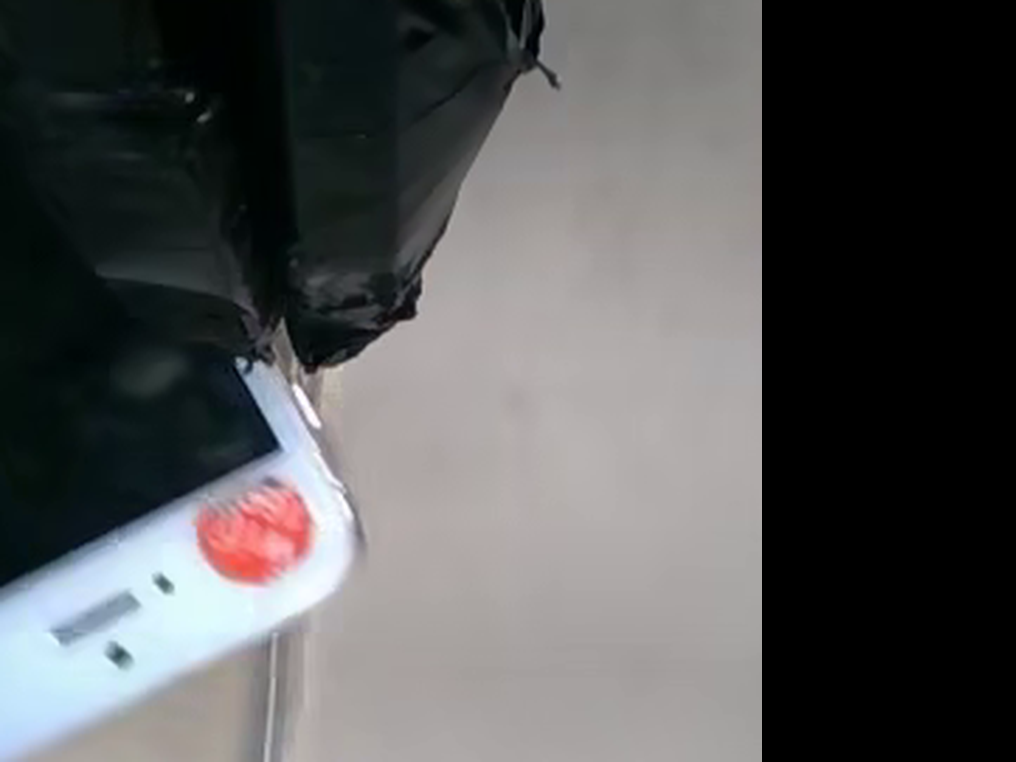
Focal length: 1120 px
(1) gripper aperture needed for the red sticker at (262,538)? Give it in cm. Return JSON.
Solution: {"answer_cm": 1.1}
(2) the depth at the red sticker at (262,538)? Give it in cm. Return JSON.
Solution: {"answer_cm": 11.2}
